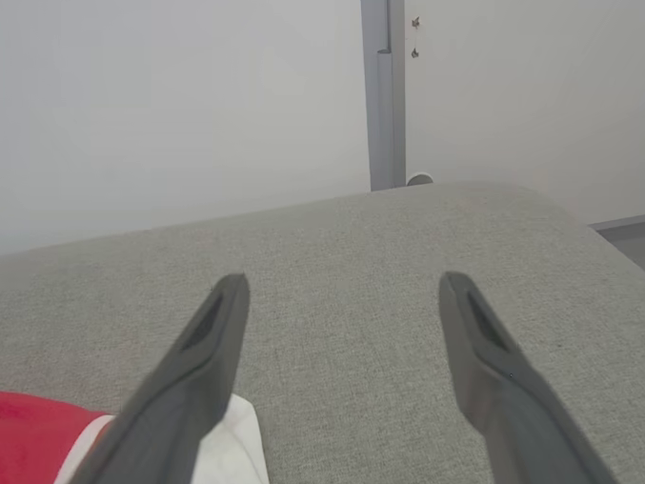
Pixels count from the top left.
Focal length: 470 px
Q1. Does the gap between the lens and pixel x=169, y=471 exceed 7 inches?
A1. no

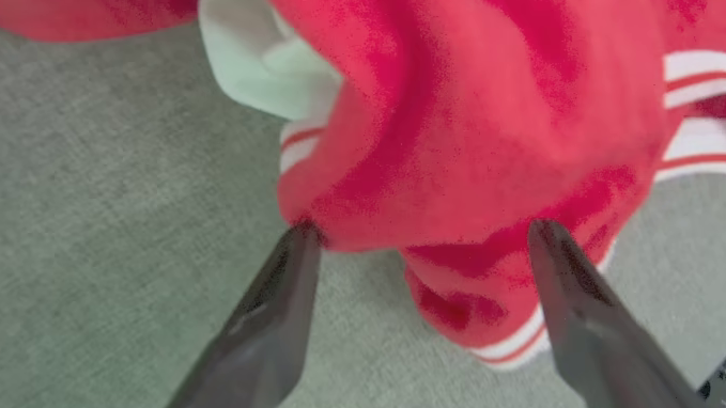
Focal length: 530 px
Q2. Does the gap between the lens and pixel x=655, y=214 exceed 12 inches?
A2. no

